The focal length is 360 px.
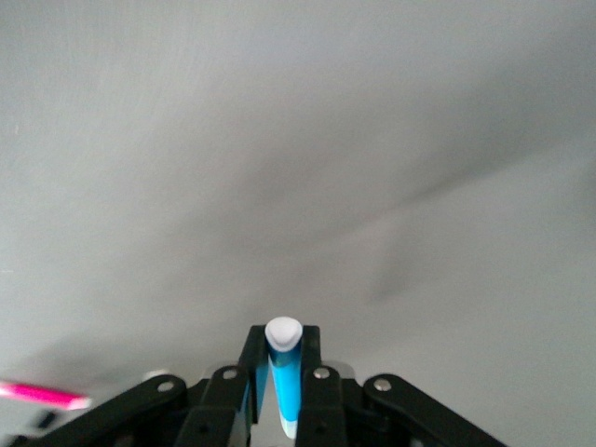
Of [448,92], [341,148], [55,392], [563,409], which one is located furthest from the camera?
[55,392]

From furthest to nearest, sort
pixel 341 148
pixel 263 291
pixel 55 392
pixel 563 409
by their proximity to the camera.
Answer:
pixel 55 392 → pixel 563 409 → pixel 263 291 → pixel 341 148

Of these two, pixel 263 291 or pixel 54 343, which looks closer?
pixel 263 291

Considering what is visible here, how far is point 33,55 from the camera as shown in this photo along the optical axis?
8.85 inches

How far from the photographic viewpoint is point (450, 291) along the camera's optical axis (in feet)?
0.987

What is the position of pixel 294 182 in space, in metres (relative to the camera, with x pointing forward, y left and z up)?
(0.258, 0.004, 0.031)

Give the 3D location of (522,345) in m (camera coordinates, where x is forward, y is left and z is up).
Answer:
(0.329, -0.205, -0.111)

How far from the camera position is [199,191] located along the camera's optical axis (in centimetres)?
26.9

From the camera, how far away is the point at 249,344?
5.63 inches

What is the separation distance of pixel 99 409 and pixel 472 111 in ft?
0.769

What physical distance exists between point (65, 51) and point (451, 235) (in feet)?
0.944

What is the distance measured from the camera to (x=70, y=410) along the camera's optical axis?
1.567 ft

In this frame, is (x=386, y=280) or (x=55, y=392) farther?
(x=55, y=392)

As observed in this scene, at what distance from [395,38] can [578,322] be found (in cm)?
28.6

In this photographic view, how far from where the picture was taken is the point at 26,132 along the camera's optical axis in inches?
10.06

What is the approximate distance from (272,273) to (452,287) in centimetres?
15.1

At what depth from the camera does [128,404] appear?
10.1 cm

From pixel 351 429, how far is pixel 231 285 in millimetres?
228

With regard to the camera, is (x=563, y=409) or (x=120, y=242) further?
(x=563, y=409)

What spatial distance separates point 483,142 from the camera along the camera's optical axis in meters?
0.228

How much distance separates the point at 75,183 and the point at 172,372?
0.788ft

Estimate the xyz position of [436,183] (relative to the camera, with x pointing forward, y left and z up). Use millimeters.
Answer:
(248, -94, 28)

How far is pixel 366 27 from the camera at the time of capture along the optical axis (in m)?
0.199
